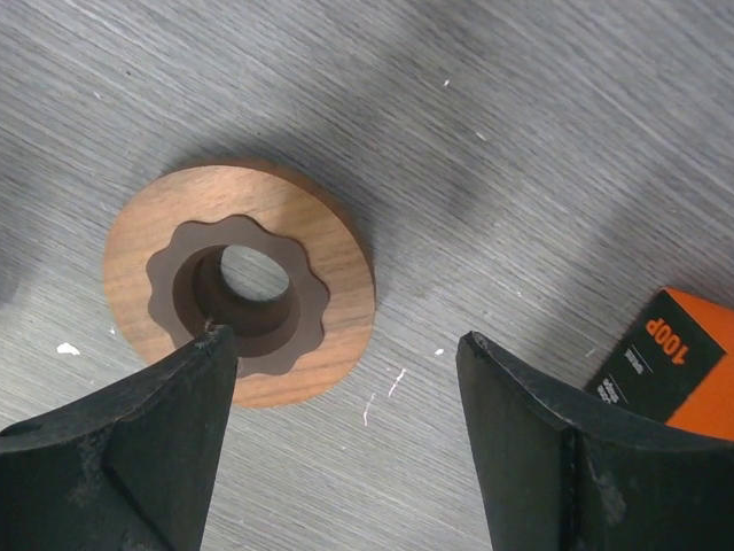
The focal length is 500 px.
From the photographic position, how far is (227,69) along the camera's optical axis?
16.8 cm

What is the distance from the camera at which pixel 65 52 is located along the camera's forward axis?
0.552 ft

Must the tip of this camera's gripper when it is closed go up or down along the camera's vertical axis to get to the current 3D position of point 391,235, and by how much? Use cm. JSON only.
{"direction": "up", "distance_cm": 3.5}

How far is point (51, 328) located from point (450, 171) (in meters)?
0.190

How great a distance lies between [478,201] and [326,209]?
0.059 meters

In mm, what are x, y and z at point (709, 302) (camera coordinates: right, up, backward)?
(133, -11, -193)

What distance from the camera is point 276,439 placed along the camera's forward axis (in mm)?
244

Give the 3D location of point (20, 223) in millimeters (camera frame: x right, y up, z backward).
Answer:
(-142, 21, -199)

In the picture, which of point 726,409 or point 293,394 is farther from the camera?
point 293,394

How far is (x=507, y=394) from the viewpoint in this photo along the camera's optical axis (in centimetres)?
10.2

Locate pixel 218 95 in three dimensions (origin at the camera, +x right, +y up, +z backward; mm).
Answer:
(-52, 63, -172)

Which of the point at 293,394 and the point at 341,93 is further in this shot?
the point at 293,394

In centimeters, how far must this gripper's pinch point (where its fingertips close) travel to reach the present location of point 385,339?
6.7

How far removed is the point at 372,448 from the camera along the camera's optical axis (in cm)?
24.3

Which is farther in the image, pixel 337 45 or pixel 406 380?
pixel 406 380

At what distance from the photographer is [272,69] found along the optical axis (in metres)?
0.168

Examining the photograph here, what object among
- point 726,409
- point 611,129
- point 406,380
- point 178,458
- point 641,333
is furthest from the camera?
point 406,380

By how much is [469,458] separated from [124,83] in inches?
8.61

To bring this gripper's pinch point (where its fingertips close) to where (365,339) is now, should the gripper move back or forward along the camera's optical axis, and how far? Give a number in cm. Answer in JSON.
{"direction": "forward", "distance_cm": 3.4}

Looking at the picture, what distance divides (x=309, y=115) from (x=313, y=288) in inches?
2.39

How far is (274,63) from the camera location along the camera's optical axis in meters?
0.167

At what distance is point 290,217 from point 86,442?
106 mm

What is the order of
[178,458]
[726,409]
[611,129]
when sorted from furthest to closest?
[611,129] → [726,409] → [178,458]

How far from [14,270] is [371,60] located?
0.174 metres

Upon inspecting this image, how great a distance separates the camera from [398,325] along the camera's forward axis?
0.690 feet

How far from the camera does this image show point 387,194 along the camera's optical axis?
185 millimetres

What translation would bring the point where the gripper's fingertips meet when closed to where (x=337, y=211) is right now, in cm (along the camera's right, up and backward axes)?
(-0.3, 4.1, -1.7)
